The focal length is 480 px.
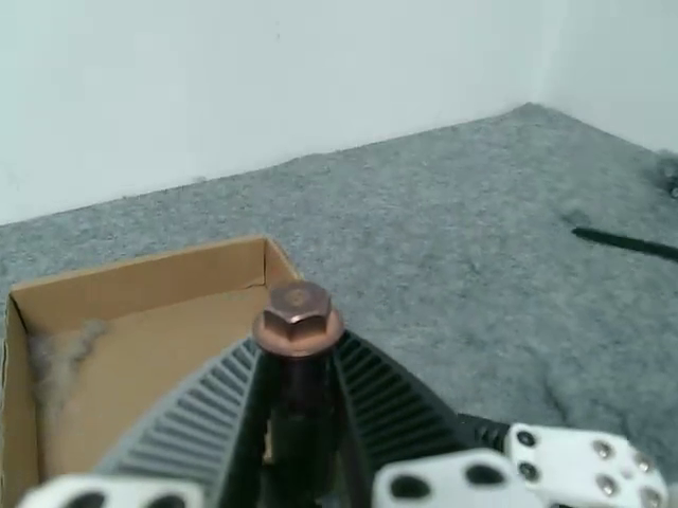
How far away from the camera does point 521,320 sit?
1.192ft

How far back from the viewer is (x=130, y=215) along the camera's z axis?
444mm

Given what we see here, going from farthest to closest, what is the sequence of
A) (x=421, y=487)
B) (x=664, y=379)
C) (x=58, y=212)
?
1. (x=58, y=212)
2. (x=664, y=379)
3. (x=421, y=487)

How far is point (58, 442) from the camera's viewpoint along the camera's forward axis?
0.27 meters

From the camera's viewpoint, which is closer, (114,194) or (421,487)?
(421,487)

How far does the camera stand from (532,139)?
58.2cm

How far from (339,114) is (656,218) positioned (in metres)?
0.34

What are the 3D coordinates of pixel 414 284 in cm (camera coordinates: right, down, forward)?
(6.2, 1.9, 38.9)

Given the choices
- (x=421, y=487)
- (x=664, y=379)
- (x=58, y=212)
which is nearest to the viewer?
(x=421, y=487)

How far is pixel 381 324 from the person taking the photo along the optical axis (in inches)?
14.03

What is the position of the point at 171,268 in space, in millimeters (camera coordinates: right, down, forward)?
(-117, 5, 335)

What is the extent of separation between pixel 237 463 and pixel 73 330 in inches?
11.80

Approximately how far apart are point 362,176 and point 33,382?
34.5 cm

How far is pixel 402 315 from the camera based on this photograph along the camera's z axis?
1.193 ft

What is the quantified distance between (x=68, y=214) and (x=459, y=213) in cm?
36.8

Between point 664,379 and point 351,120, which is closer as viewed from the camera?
point 664,379

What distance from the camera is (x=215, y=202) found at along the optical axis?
18.28 inches

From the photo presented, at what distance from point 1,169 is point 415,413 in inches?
17.66

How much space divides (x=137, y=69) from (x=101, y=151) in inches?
3.24

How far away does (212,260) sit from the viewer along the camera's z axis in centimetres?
34.5

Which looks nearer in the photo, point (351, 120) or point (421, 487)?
point (421, 487)

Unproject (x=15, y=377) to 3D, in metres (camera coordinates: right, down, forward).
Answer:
(-0.191, 0.069, 0.282)

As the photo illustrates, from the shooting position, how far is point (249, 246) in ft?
1.14
